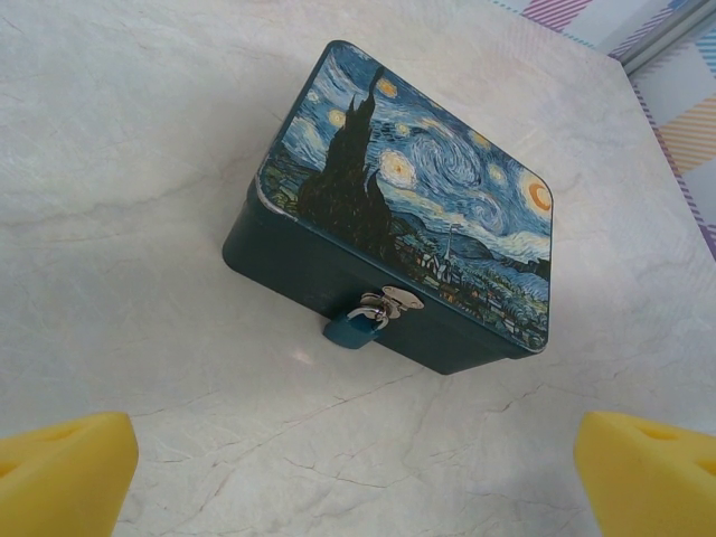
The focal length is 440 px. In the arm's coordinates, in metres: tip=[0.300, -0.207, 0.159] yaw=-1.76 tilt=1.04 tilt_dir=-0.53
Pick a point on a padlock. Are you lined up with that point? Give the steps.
Padlock: pixel (354, 329)
Going straight down, the gripper lands at: (202, 472)
Offset right in the image: about 0.065 m
Offset up in the image: about 0.071 m
Image right, in the arm's axes = (cos(yaw), sin(yaw)) = (cos(-1.76), sin(-1.76)) = (-0.188, -0.982)
Image up, in the arm's axes = (-sin(yaw), cos(yaw)) = (0.982, -0.188)
Move = offset right * image right + offset up * image up = 0.065 * (-0.188, -0.982) + 0.071 * (0.982, -0.188) = (0.058, -0.077) m
Target = tip + move = (0.300, -0.207) + (0.058, -0.077) = (0.358, -0.284) m
Distance to move = sqrt(0.058^2 + (-0.077)^2) = 0.096 m
Lined up (within 0.02 m)? 0.096 >= 0.02, so no
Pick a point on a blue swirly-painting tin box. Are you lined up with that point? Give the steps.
Blue swirly-painting tin box: pixel (376, 190)
Going straight down, the gripper lands at: (202, 472)
Offset right in the image: about 0.047 m
Offset up in the image: about 0.123 m
Image right, in the arm's axes = (cos(yaw), sin(yaw)) = (cos(-1.76), sin(-1.76)) = (-0.188, -0.982)
Image up, in the arm's axes = (-sin(yaw), cos(yaw)) = (0.982, -0.188)
Move = offset right * image right + offset up * image up = 0.047 * (-0.188, -0.982) + 0.123 * (0.982, -0.188) = (0.112, -0.069) m
Target = tip + move = (0.300, -0.207) + (0.112, -0.069) = (0.412, -0.276) m
Distance to move = sqrt(0.112^2 + (-0.069)^2) = 0.132 m
Lined up (within 0.02 m)? 0.132 >= 0.02, so no
